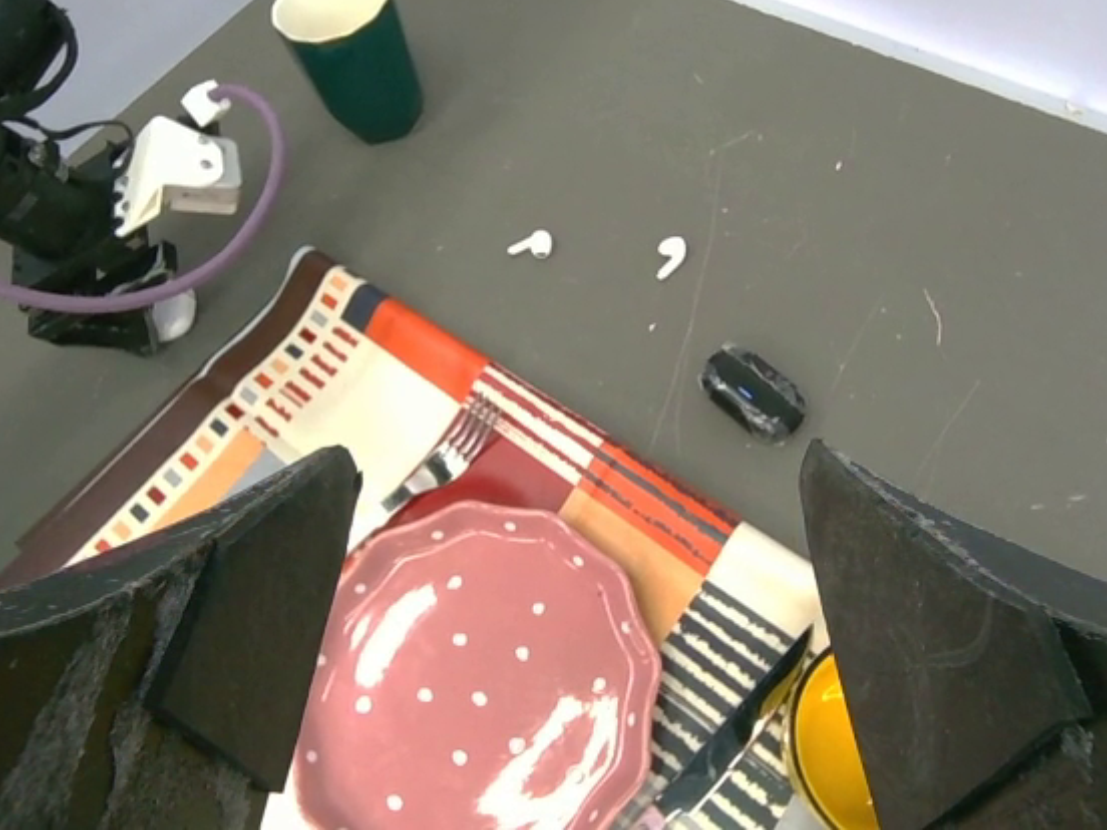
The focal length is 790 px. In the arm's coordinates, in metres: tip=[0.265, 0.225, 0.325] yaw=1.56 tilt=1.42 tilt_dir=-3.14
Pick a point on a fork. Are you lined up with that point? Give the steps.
Fork: pixel (466, 438)
Going straight down, the gripper lands at: (643, 688)
Offset right in the image ≈ -0.107 m
Offset up in the image ≈ 0.150 m
Image right, in the arm's axes = (cos(yaw), sin(yaw)) = (cos(1.56), sin(1.56)) = (0.011, 1.000)
Image up, in the arm's axes = (-sin(yaw), cos(yaw)) = (-1.000, 0.011)
Move = offset right × image right + offset up × image up = -0.107 × (0.011, 1.000) + 0.150 × (-1.000, 0.011) = (-0.151, -0.105) m
Target = tip + move = (0.265, 0.225) + (-0.151, -0.105) = (0.114, 0.120) m
Length of the move = √((-0.151)² + (-0.105)²) = 0.184 m
Lined up (within 0.02 m)? 0.184 ≥ 0.02, so no
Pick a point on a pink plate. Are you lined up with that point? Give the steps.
Pink plate: pixel (488, 680)
Going straight down, the gripper lands at: (643, 688)
Offset right in the image ≈ -0.083 m
Offset up in the image ≈ 0.007 m
Image right, in the arm's axes = (cos(yaw), sin(yaw)) = (cos(1.56), sin(1.56)) = (0.011, 1.000)
Image up, in the arm's axes = (-sin(yaw), cos(yaw)) = (-1.000, 0.011)
Move = offset right × image right + offset up × image up = -0.083 × (0.011, 1.000) + 0.007 × (-1.000, 0.011) = (-0.008, -0.083) m
Target = tip + move = (0.265, 0.225) + (-0.008, -0.083) = (0.257, 0.142) m
Length of the move = √((-0.008)² + (-0.083)²) = 0.083 m
Lined up (within 0.02 m)? 0.083 ≥ 0.02, so no
